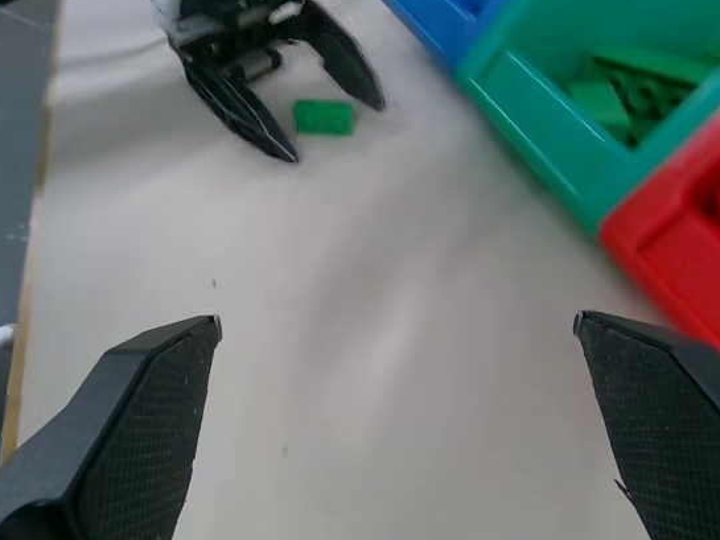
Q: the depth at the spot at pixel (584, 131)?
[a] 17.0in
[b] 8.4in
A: b
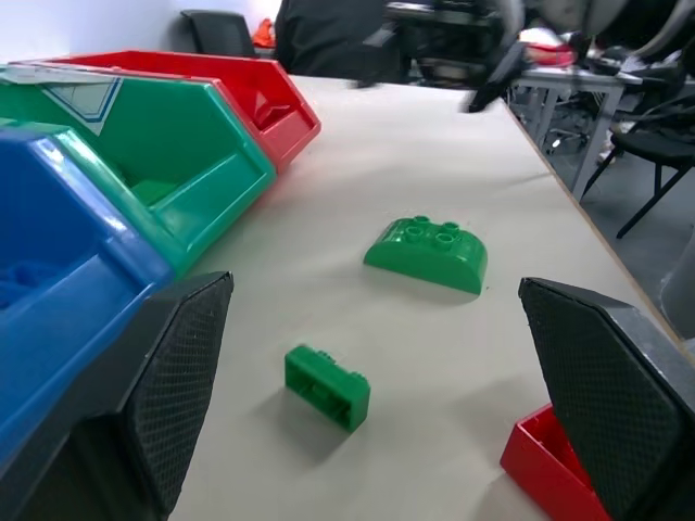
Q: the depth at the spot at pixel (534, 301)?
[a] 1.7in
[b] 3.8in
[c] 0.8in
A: b
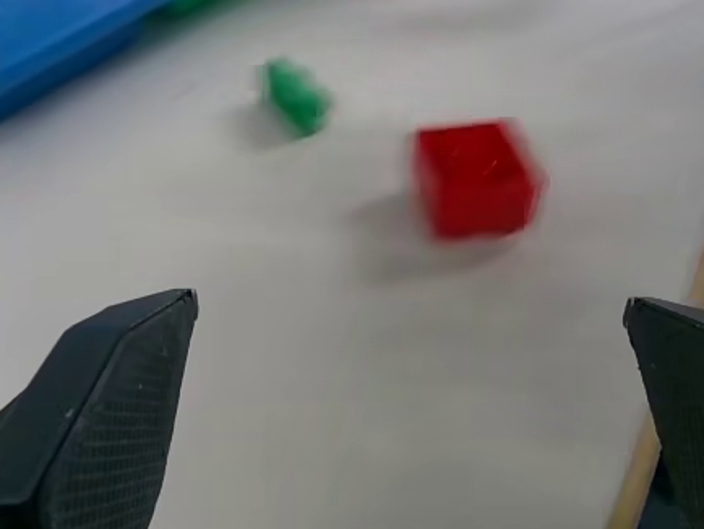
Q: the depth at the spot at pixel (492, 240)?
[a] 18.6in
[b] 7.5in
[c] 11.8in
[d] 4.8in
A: b
